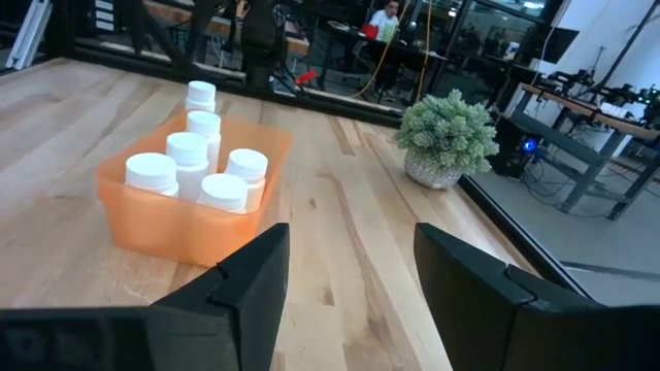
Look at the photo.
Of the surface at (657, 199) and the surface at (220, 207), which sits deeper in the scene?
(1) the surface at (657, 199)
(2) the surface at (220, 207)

(1)

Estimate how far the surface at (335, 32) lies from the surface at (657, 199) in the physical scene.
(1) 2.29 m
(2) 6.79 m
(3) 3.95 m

(3)

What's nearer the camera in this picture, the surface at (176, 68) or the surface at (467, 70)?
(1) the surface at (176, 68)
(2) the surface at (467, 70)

(1)

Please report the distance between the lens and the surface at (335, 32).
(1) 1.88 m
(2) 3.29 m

(2)

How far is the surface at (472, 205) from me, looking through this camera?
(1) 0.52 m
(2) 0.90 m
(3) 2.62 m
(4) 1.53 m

(1)

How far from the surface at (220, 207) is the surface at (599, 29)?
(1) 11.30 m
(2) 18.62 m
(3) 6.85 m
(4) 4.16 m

(4)

